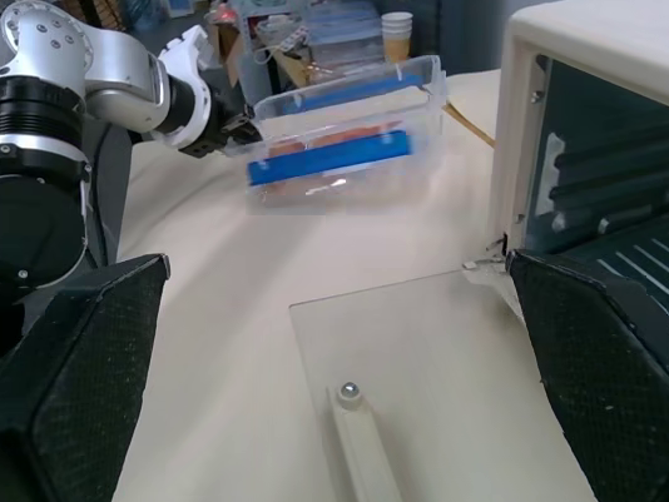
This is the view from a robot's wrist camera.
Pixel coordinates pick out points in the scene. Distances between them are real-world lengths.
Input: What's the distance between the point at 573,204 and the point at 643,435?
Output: 0.264 m or so.
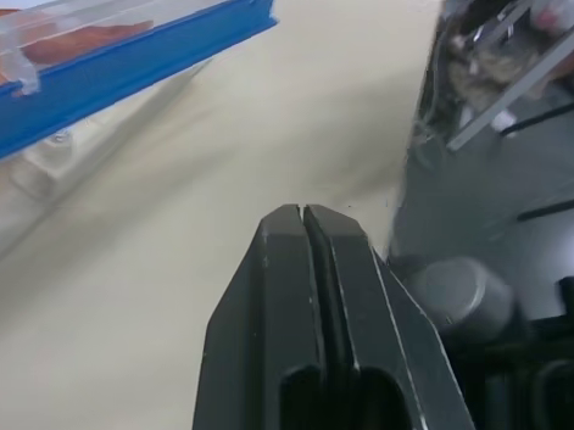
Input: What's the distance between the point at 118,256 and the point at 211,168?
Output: 0.066 m or so.
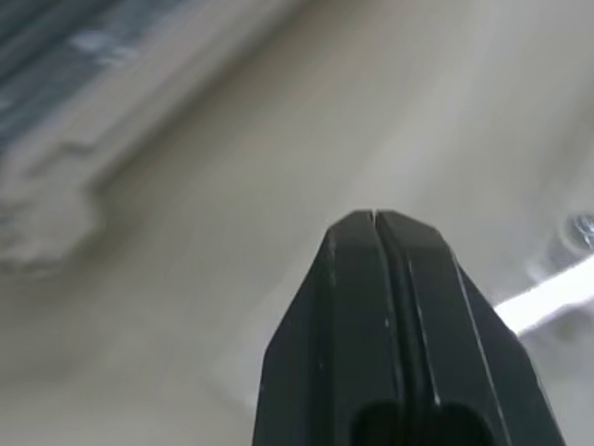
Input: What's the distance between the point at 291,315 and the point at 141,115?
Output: 0.090 m or so.
